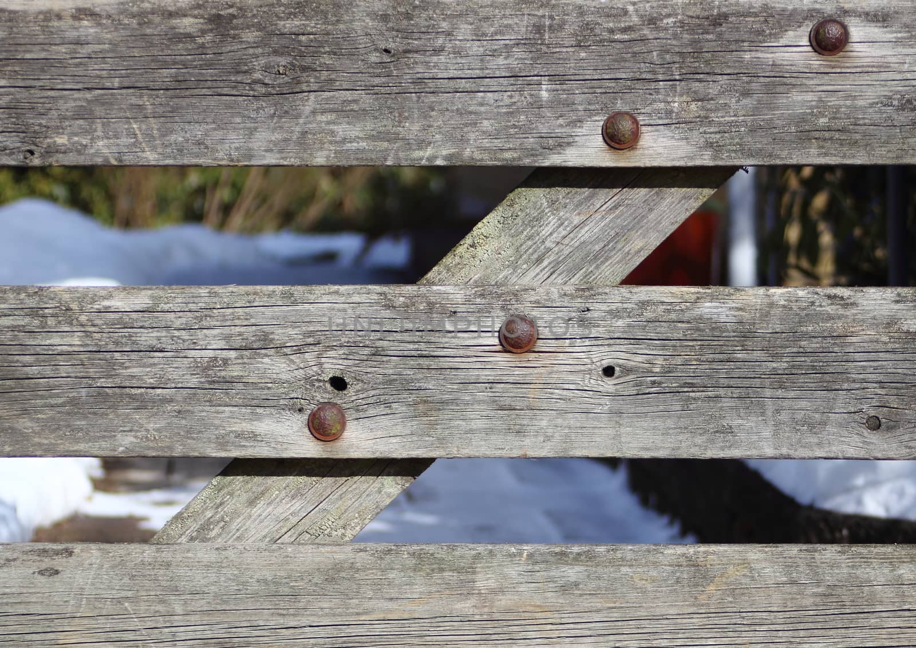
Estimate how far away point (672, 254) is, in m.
4.753
